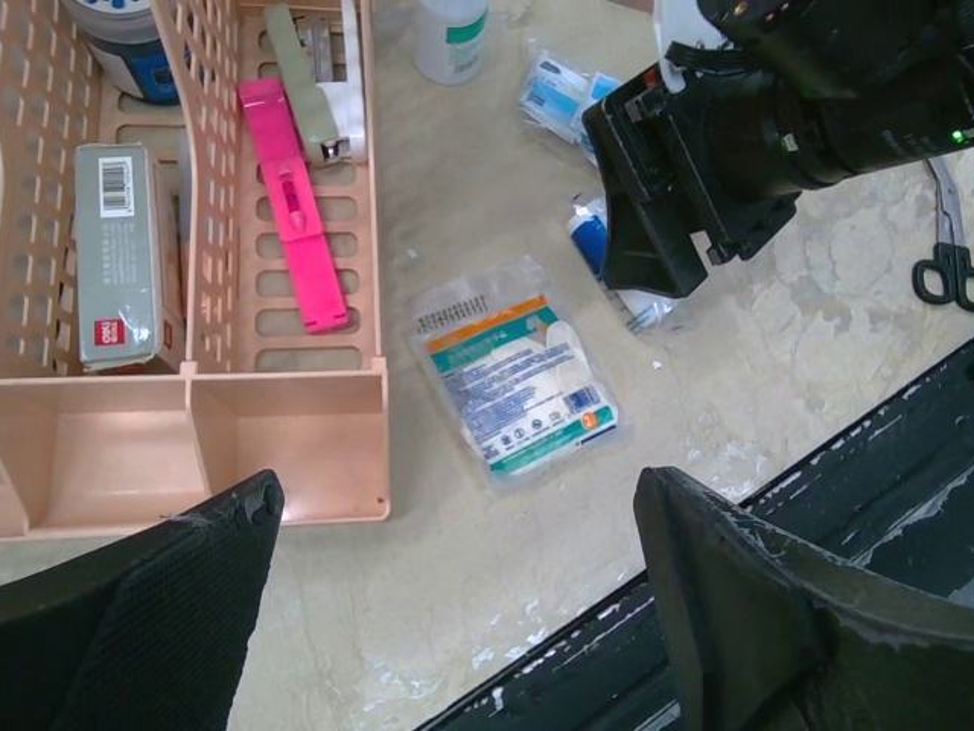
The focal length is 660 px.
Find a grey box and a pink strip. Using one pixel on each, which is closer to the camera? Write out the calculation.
Grey box: at (127, 235), depth ≈ 31.3 cm
Pink strip: at (270, 122), depth ≈ 38.2 cm
Comparison: 31.3 < 38.2
Answer: grey box
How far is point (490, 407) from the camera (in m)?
0.372
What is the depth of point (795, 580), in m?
0.084
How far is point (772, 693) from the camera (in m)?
0.089
